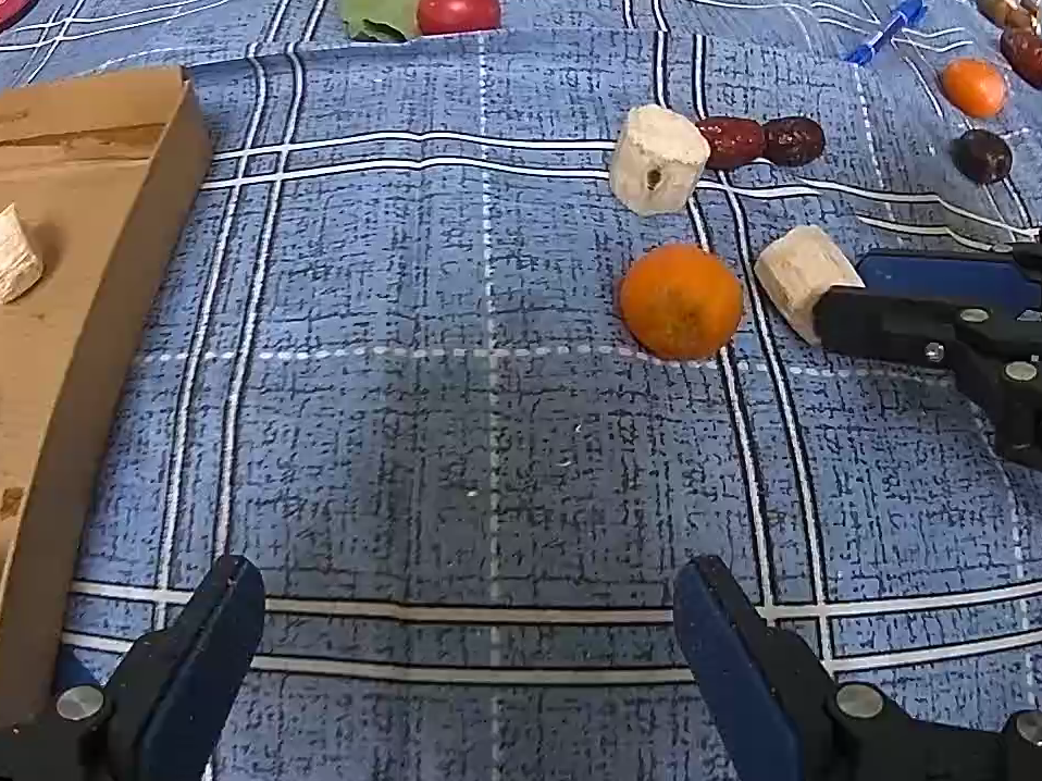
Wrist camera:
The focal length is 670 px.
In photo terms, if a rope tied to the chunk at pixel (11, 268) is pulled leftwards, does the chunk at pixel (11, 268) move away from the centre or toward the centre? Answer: away from the centre
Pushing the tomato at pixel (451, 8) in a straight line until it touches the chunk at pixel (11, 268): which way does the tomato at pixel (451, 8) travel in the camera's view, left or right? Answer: left
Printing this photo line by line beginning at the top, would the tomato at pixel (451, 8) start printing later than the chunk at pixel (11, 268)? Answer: no
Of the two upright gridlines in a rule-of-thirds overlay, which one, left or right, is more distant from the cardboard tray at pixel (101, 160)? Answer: right
